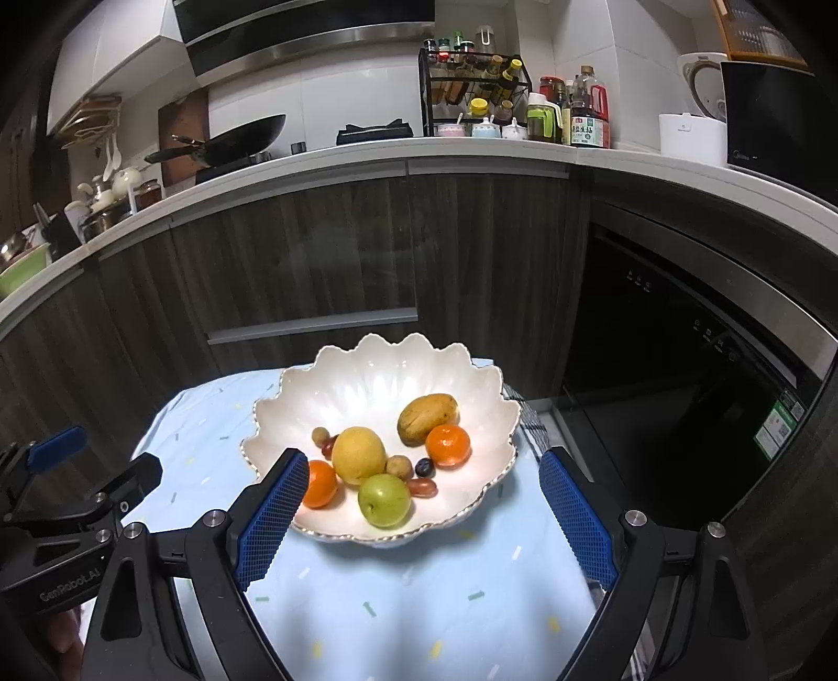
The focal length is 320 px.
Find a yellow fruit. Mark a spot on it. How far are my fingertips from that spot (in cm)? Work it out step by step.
Where the fingertips would meet: pixel (426, 450), depth ≈ 12.9 cm
Yellow fruit: pixel (359, 457), depth ≈ 28.8 cm
Forward = object depth − fingertip depth = 28.8 − 12.9 = 15.9 cm
Right of the fingertips ≈ -6.1 cm
Down from the fingertips ≈ 5.3 cm
Straight-line distance = √(forward² + right² + down²) = √(15.9² + (-6.1)² + 5.3²) = 17.8 cm
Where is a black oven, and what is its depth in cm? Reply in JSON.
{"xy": [696, 370], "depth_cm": 36.1}
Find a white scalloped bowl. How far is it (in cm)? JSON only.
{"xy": [362, 386], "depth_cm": 42.2}
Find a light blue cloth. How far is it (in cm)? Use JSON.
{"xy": [490, 596], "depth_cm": 21.3}
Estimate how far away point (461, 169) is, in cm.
57.7
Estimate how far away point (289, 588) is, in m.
0.223
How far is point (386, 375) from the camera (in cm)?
42.7
